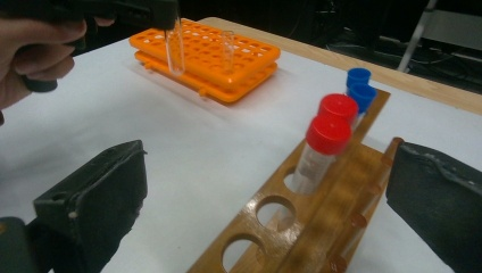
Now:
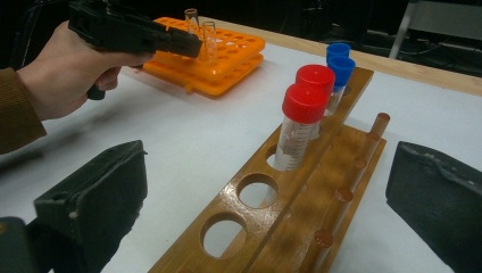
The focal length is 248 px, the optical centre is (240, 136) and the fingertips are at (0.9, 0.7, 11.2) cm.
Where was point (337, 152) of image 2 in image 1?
[348, 170]
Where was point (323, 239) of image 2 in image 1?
[337, 264]
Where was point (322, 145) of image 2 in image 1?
[338, 169]
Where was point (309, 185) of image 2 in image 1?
[323, 207]
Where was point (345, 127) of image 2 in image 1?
[358, 146]
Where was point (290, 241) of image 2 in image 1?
[300, 258]
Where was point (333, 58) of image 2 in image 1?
[355, 85]
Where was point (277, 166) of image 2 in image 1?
[295, 189]
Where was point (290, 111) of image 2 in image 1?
[314, 141]
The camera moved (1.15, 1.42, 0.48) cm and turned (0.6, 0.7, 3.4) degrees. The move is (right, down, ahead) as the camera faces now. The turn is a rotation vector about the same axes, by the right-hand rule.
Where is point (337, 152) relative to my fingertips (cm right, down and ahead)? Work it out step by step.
In image 1: (348, 170)
Lens distortion: small
Without the rotation = (348, 170) rotated by (-0.6, -0.7, -3.4) degrees = (346, 166)
Disparity in y = 166 - 152 = 14 px
Pixels from centre = 166 - 136 = 30 px
Depth = (focal length × move down - pixels from centre × move ahead) / disparity = (248 × 1.42 - 30 × 0.48) / 14 = (352.16 - 14.4) / 14 = 337.76 / 14 = 24.1 cm
Right of the camera = (x - centre x) × depth / focal length = (337 - 240) × 24.1 / 248 = 9.4 cm
Down from the camera = (y - centre y) × depth / focal length = (152 - 136) × 24.1 / 248 = 1.6 cm
Offset = (right, down, depth) - fingertips = (9.4, 1.6, 24.1) - (0.9, 0.7, 11.2) = (8.5, 0.9, 12.9) cm
Between the fingers? no
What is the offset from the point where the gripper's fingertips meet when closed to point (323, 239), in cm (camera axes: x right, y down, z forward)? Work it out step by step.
In image 1: (337, 264)
Lens distortion: small
Without the rotation = (337, 264) rotated by (-0.6, -0.7, -3.4) degrees = (342, 261)
Disparity in y = 261 - 239 = 22 px
Pixels from centre = 261 - 136 = 125 px
Depth = (focal length × move down - pixels from centre × move ahead) / disparity = (248 × 1.42 - 125 × 0.48) / 22 = (352.16 - 60) / 22 = 292.16 / 22 = 13.3 cm
Right of the camera = (x - centre x) × depth / focal length = (323 - 240) × 13.3 / 248 = 4.5 cm
Down from the camera = (y - centre y) × depth / focal length = (239 - 136) × 13.3 / 248 = 5.5 cm
Offset = (right, down, depth) - fingertips = (4.5, 5.5, 13.3) - (0.9, 0.7, 11.2) = (3.6, 4.8, 2.1) cm
Between the fingers? no
